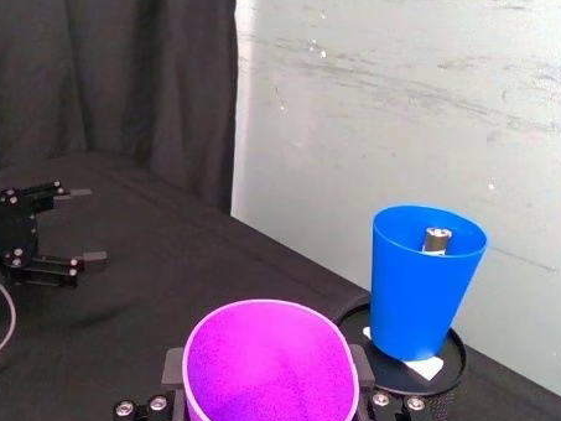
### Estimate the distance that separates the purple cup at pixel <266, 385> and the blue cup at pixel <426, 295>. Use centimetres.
13.9 cm

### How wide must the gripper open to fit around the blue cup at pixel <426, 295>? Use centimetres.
5.4 cm

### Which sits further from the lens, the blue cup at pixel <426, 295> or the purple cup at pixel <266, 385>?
The blue cup

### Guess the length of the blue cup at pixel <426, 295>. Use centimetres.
9.6 cm

